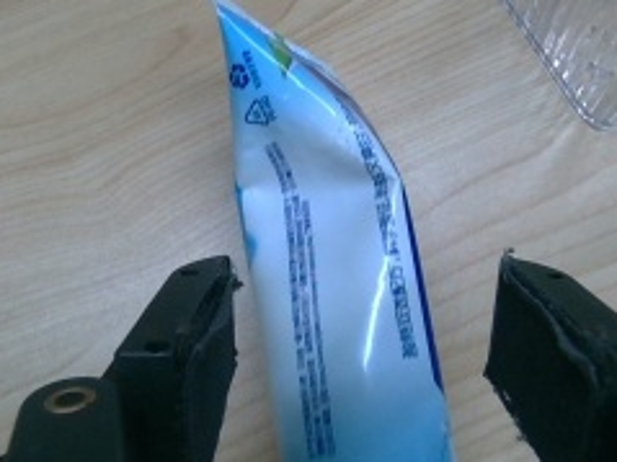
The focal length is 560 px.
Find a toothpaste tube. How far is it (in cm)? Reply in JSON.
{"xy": [331, 243], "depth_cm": 13.9}
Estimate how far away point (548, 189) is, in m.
0.174
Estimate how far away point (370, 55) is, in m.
0.192
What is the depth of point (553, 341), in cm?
8.0
